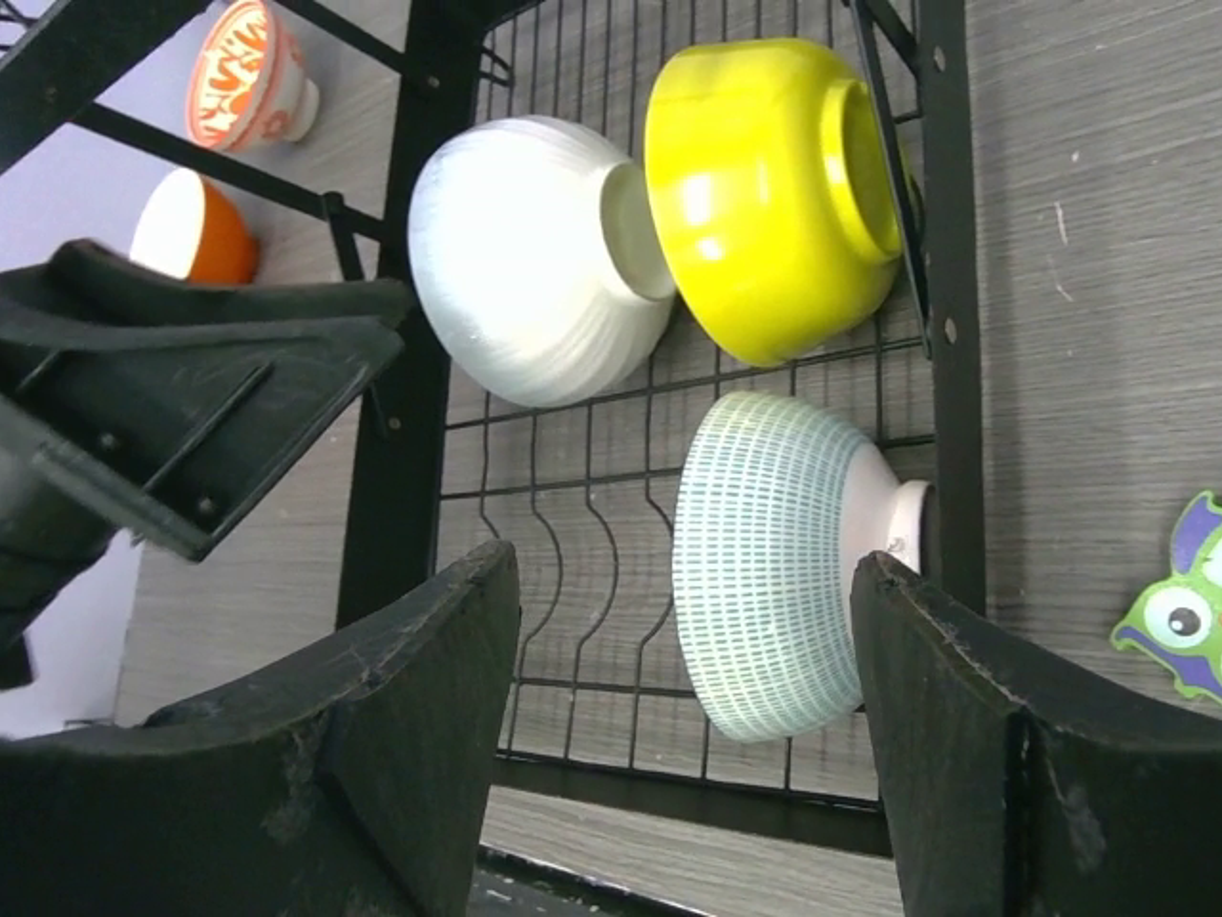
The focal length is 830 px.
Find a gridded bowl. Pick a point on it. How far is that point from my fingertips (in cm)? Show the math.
Where the fingertips would meet: pixel (683, 569), depth ≈ 14.9 cm
Gridded bowl: pixel (779, 564), depth ≈ 22.5 cm
Ahead = object depth - fingertip depth = 22.5 - 14.9 = 7.6 cm
Right of the fingertips ≈ 2.5 cm
Down from the fingertips ≈ 0.8 cm
Total distance = √(ahead² + right² + down²) = √(7.6² + 2.5² + 0.8²) = 8.0 cm
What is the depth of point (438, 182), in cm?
30.0
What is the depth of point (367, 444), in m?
0.405
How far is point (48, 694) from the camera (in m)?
0.701
